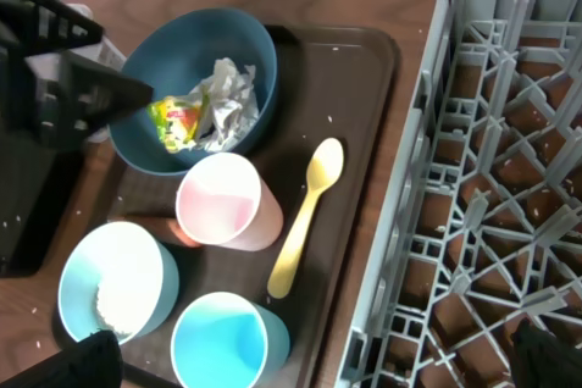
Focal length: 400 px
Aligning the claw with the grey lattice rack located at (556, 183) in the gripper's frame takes 7.7 inches to the right and 1.3 inches down.
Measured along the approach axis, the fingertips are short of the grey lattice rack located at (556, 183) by 8.9 inches.
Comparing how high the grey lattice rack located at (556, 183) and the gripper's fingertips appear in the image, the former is higher.
